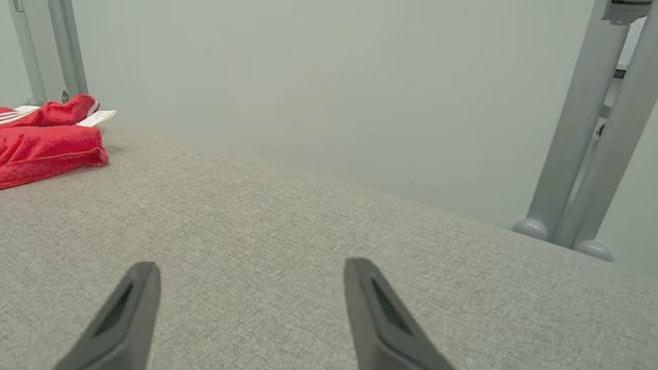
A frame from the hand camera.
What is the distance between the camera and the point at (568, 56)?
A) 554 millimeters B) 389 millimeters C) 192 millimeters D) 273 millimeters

A

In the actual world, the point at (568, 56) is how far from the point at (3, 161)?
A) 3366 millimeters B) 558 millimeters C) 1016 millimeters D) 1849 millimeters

B

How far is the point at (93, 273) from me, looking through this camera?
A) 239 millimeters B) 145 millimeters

A

